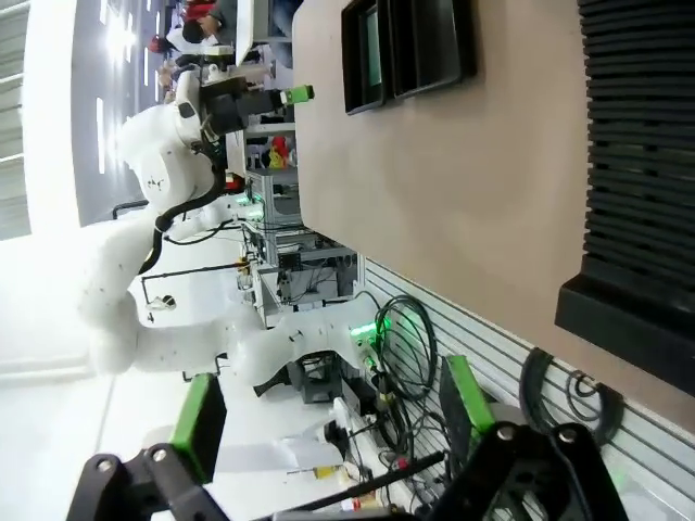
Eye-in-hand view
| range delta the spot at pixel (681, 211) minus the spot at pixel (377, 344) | -80 centimeters |
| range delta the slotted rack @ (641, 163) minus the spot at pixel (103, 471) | 11 centimeters |
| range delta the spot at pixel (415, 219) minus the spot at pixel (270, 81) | -500 centimeters |
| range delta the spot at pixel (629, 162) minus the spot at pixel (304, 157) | -77 centimeters |
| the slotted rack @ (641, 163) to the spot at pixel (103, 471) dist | 30 centimeters |
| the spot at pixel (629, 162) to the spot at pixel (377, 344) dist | 82 centimeters |
